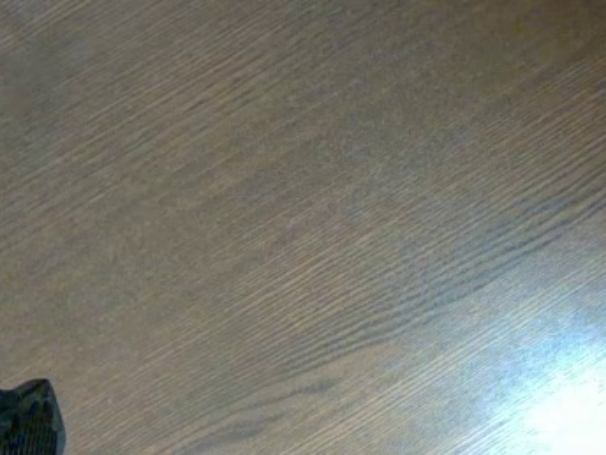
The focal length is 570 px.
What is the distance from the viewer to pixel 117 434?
345mm

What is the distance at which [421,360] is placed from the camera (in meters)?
0.344

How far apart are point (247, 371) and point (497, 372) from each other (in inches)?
5.93

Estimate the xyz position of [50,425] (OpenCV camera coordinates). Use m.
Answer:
(-0.042, 0.033, 0.098)

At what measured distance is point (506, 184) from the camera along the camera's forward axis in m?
0.345

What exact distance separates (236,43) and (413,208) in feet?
0.483

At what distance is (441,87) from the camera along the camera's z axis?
345 millimetres

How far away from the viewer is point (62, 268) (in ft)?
1.136

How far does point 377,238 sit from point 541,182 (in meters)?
0.108

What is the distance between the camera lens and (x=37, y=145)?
0.347 meters

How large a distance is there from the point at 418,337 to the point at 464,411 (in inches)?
2.07

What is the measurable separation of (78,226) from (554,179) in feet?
0.950

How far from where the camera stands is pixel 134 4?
347 mm

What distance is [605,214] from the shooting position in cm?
34.4

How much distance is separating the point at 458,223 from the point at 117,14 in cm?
24.3

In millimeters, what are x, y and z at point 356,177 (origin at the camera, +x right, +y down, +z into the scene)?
(33, -31, 345)

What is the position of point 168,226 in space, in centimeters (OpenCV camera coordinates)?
(-7.9, -0.1, 34.6)

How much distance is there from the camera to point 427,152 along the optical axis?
0.345 m
